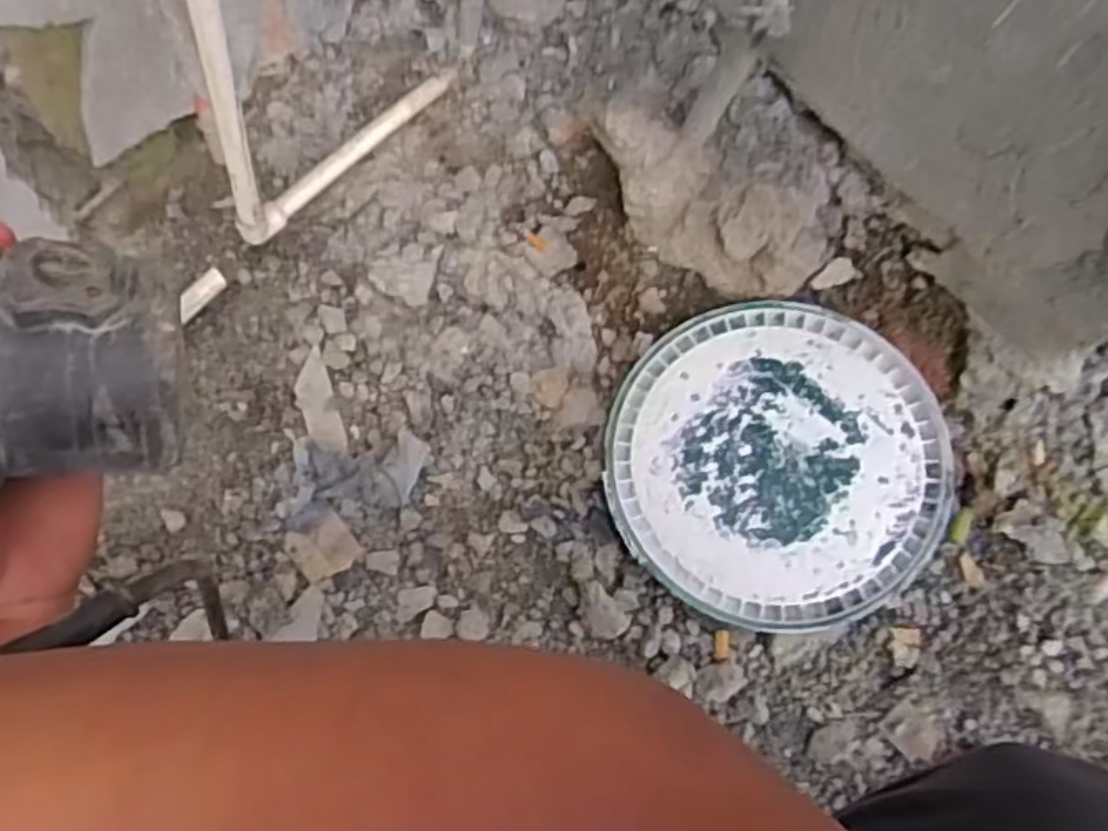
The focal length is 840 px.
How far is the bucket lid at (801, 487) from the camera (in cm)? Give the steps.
Edges: (603, 467), (956, 467)
Physical span ≈ 32.6 cm
Apparent span = 956 − 603 = 353 px
Depth = focal length × physical span ÷ apparent span = 840 × 32.6 ÷ 353 = 77.6 cm
